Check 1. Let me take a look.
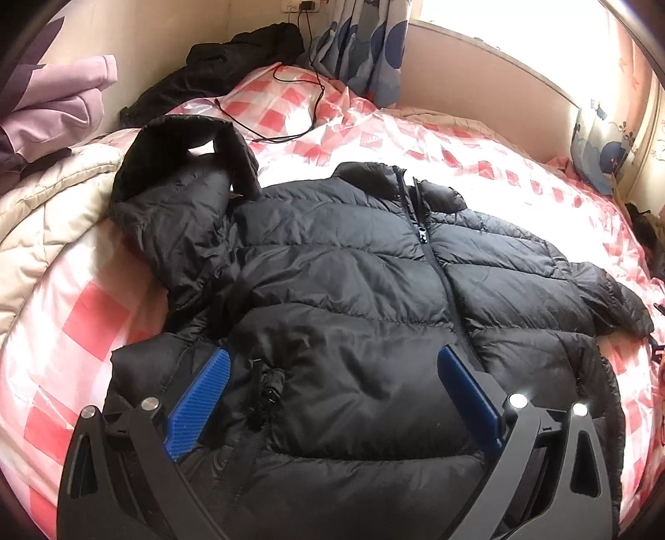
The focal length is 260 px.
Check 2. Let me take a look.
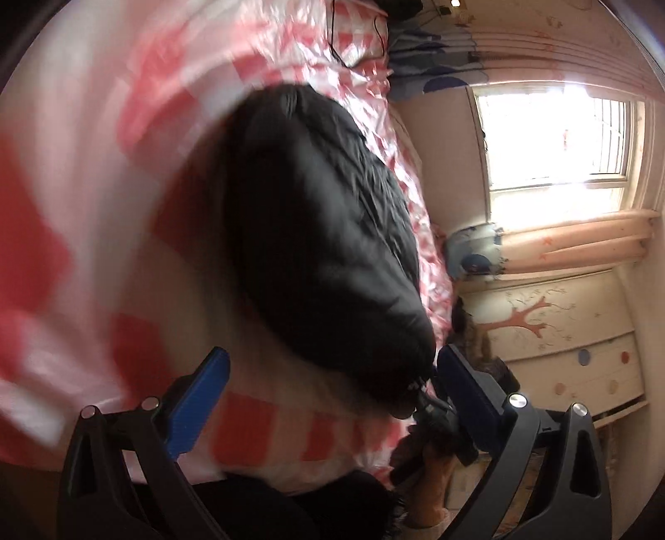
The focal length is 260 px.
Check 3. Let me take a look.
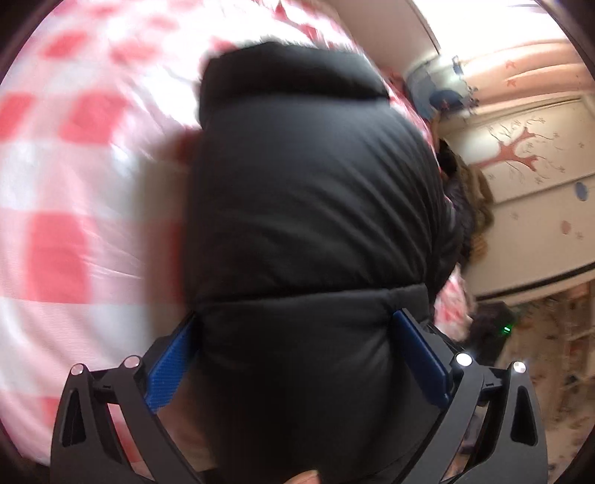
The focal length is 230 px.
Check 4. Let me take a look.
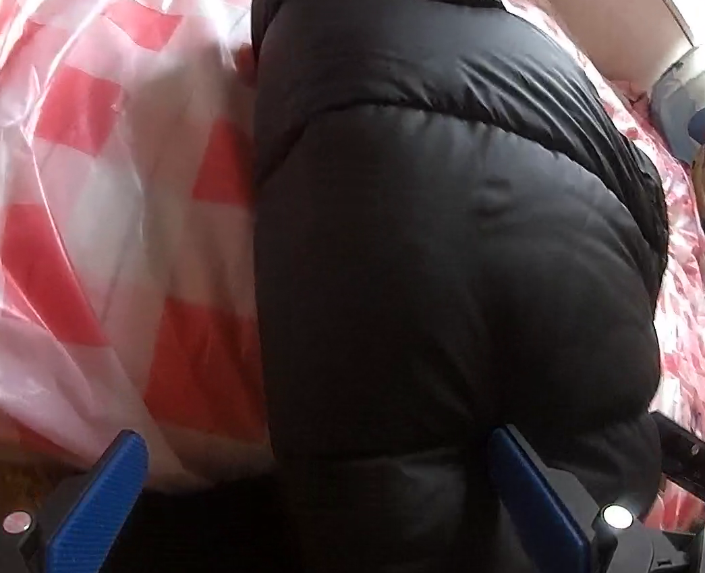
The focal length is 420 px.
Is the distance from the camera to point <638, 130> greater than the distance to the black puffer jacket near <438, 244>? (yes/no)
yes

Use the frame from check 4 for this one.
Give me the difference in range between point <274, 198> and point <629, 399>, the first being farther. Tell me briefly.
0.036 metres.

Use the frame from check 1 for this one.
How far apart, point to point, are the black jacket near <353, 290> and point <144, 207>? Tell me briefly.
Roughly 0.196 metres.

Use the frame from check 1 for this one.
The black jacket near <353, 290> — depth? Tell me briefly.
Close to 0.198 metres.

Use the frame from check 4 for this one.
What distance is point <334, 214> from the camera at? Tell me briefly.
Roughly 0.122 metres.

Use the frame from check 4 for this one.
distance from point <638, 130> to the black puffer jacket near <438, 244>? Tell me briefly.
Somewhere around 1.153 metres.

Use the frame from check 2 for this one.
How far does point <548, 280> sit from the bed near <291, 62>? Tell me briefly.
Estimated: 2.281 metres.

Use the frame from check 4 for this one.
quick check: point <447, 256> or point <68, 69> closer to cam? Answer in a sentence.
Point <447, 256> is closer to the camera.

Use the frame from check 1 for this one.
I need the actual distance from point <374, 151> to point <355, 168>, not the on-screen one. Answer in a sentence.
It comes to 0.238 metres.

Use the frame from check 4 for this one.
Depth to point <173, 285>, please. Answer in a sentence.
Point <173, 285> sits about 0.169 metres away.

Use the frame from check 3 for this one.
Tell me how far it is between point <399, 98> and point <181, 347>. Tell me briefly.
About 1.132 metres apart.

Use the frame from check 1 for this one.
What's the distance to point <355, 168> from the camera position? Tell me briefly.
Approximately 0.328 metres.

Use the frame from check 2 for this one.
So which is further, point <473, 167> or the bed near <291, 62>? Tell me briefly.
Point <473, 167>.

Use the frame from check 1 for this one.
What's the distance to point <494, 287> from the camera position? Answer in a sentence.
It's about 0.210 metres away.

